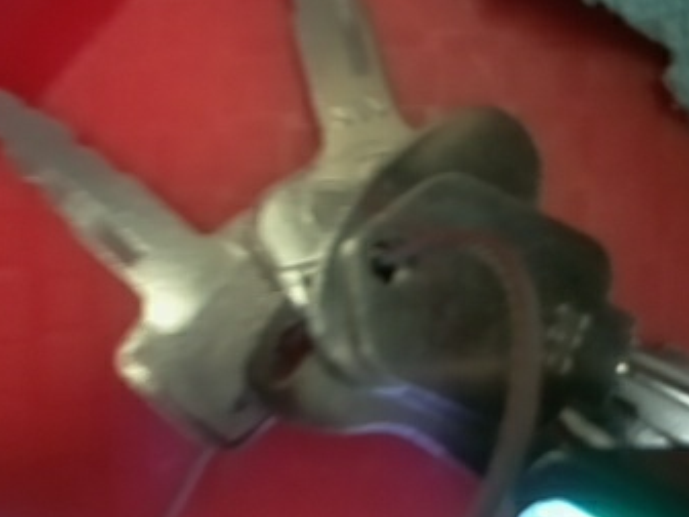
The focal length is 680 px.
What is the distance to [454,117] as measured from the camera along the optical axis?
74 millimetres

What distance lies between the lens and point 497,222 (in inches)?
2.84

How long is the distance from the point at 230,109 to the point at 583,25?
4.0 centimetres

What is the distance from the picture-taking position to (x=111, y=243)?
0.240 feet

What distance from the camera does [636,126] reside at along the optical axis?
0.255 feet

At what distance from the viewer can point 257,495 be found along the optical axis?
7.8 centimetres

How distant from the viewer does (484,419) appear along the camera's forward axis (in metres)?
0.07

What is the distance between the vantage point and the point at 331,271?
7.0 cm

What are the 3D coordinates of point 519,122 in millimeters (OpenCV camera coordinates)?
(19, -15, 77)

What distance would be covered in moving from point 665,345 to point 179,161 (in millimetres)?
58

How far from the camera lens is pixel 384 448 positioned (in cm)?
7.8

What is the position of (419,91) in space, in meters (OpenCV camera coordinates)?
(0.008, -0.019, 0.078)

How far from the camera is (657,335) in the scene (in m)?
0.08

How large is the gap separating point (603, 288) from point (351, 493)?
0.04 m

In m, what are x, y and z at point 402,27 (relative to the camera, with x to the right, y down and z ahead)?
(0.007, -0.026, 0.078)

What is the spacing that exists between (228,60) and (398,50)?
1.9 cm

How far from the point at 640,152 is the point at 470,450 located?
3.7 centimetres
